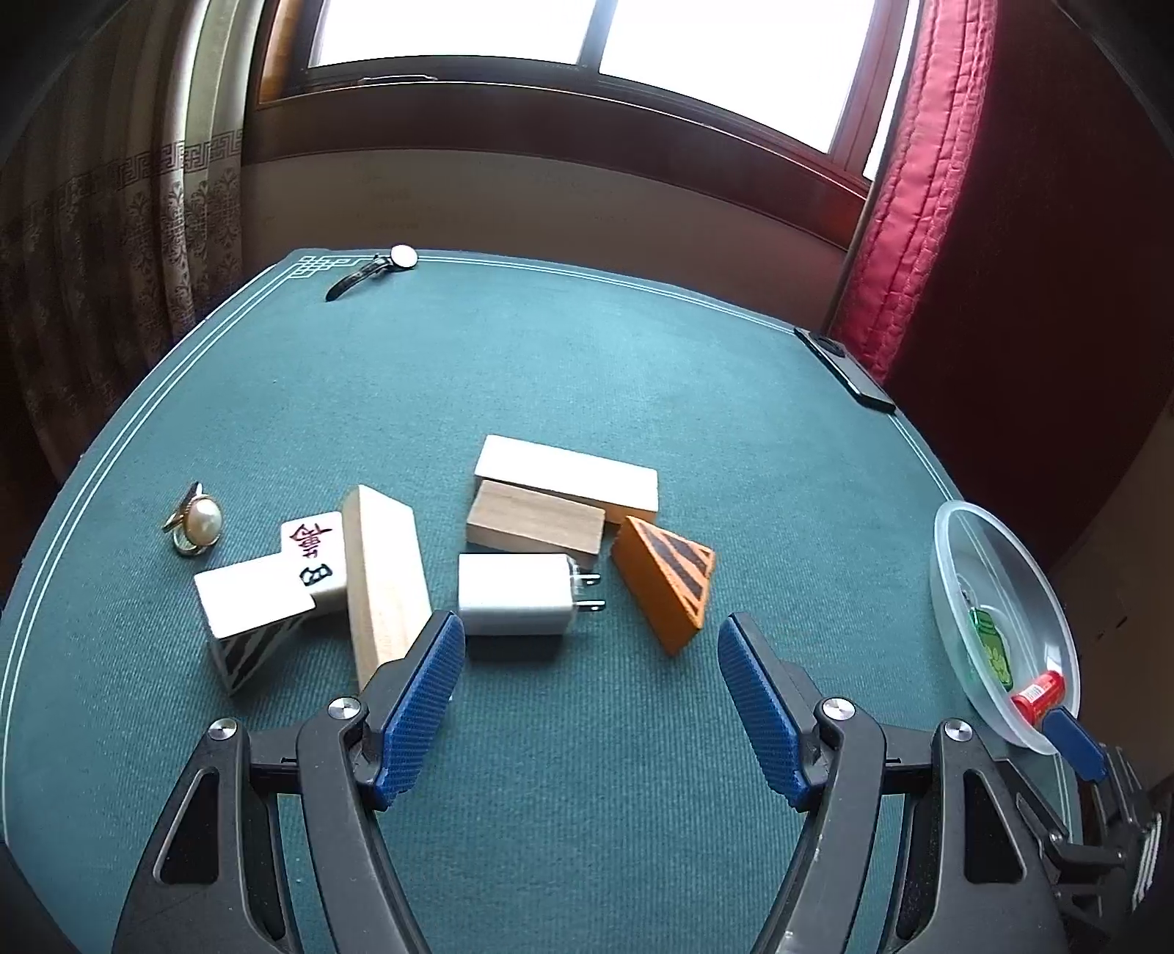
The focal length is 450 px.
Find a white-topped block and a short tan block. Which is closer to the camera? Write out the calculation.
White-topped block: at (566, 473), depth ~ 22.3 cm
Short tan block: at (535, 519), depth ~ 20.1 cm
Compare the depths: 20.1 < 22.3
Closer: short tan block
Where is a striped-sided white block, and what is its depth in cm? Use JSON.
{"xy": [249, 609], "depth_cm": 11.9}
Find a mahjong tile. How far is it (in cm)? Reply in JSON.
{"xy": [315, 559], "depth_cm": 15.3}
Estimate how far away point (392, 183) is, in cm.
51.7
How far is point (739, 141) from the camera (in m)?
0.500
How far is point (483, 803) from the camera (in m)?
0.127
